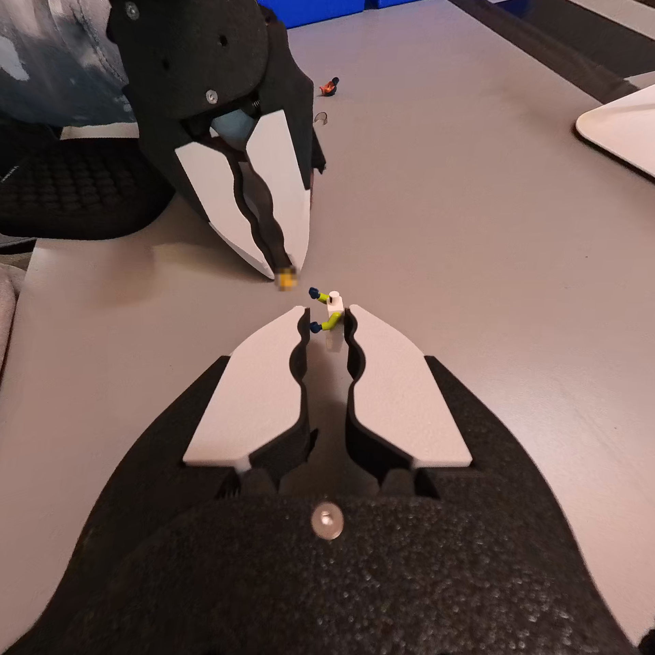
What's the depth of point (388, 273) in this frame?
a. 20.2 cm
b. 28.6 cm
a.
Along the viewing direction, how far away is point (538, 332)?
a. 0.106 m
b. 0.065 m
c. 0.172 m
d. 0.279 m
c.
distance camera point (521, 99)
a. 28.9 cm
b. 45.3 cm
a.
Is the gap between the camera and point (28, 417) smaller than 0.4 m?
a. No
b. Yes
b.
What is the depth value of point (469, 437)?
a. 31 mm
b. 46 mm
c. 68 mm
c.
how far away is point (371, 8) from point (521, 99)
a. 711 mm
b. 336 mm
b.
